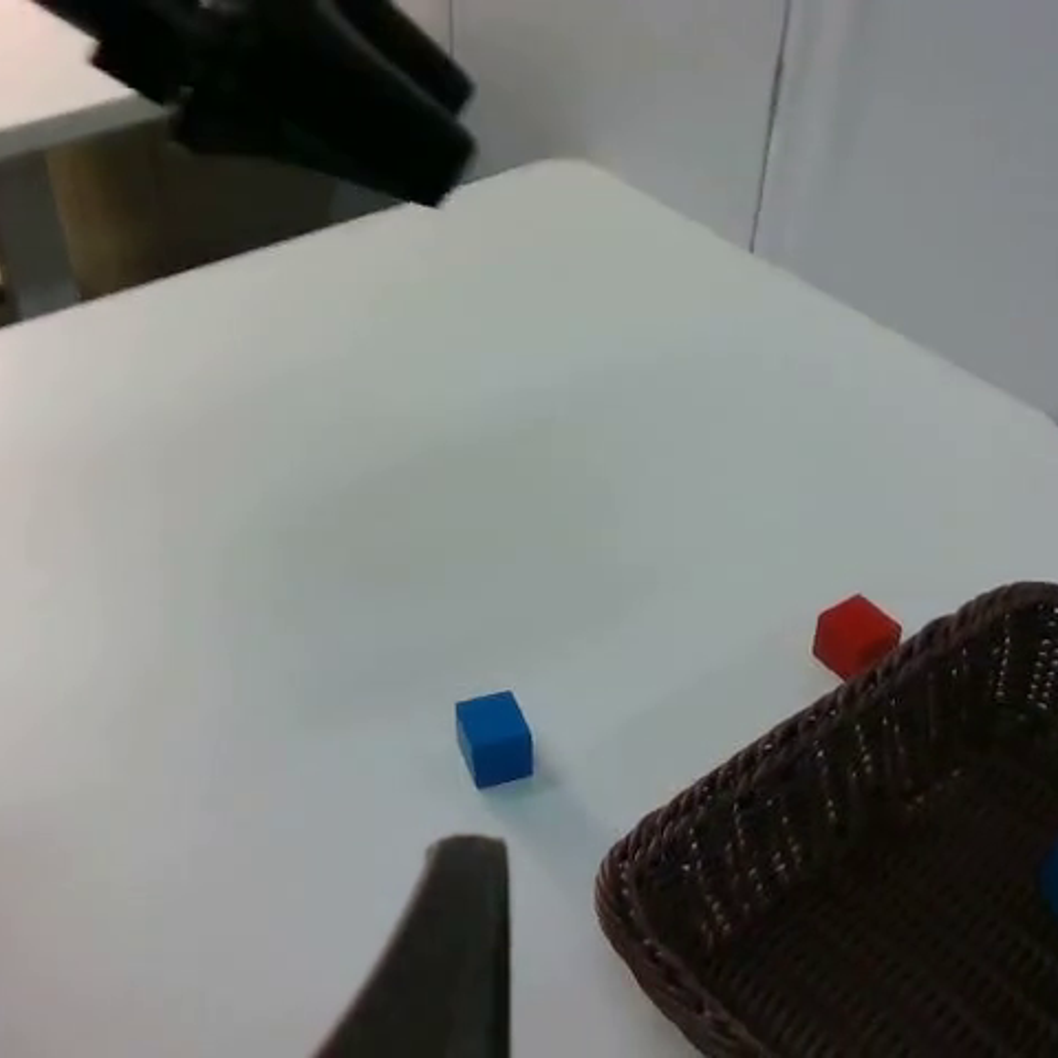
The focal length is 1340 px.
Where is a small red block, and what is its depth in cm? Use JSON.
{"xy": [856, 638], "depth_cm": 64.1}
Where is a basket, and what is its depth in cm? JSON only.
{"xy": [829, 898], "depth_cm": 54.6}
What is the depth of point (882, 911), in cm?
54.2
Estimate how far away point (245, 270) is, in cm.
96.9
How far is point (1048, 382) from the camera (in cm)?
82.4
